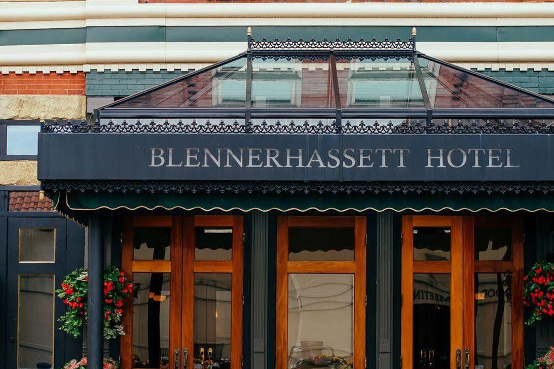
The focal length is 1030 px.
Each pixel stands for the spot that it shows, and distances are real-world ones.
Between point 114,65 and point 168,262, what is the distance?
2.56 meters

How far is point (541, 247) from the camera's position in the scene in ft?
41.5

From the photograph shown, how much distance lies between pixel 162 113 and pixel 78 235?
2.91m

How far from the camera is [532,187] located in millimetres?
10010

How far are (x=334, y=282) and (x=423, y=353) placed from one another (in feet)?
4.49

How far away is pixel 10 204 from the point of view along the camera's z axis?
1267cm

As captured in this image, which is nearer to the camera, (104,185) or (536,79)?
(104,185)

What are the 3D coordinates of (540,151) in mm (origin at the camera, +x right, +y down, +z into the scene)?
(2498, -316, 9999)

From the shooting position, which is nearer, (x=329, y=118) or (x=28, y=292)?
(x=329, y=118)

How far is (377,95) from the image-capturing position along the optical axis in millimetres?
11006

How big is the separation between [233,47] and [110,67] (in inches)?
61.3

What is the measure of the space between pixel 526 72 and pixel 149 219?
5012mm

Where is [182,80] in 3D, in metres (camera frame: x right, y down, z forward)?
(-1.03, -1.12, 11.15)

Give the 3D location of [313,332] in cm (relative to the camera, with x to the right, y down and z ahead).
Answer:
(44, 180, 1251)

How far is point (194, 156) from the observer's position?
996 centimetres

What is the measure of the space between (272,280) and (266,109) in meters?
2.82

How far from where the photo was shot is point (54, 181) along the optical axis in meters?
9.84

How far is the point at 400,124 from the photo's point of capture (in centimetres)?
1039

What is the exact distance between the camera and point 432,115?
10.3 m

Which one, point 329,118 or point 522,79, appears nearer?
point 329,118

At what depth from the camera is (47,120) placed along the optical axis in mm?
11792
